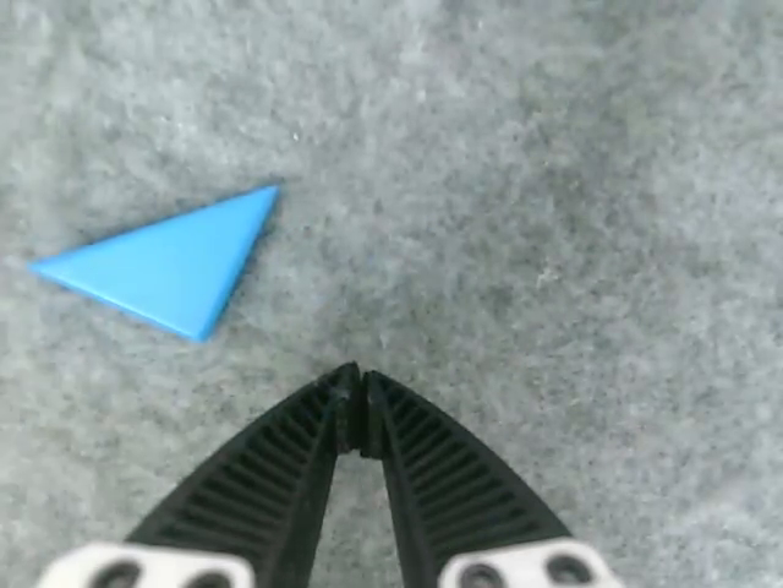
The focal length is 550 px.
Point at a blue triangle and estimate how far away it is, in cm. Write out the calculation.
Pixel: (166, 265)
Edges: (153, 223), (191, 340)
Size in the image = sqrt((191 - 153)^2 + (340 - 223)^2) = 123 px
Real size: about 2.3 cm
Distance from the camera = focal length * real size / size in the image = 550 * 2.3 / 123 = 10.3 cm
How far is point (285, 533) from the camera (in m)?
0.08
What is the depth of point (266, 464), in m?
0.09
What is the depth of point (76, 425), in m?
0.12
